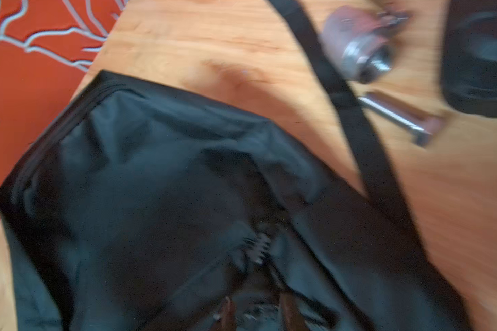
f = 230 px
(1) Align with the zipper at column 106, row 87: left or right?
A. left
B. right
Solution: A. left
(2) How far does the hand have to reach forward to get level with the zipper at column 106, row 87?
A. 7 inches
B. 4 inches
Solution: A. 7 inches
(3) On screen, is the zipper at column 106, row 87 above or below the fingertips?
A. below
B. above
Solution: B. above
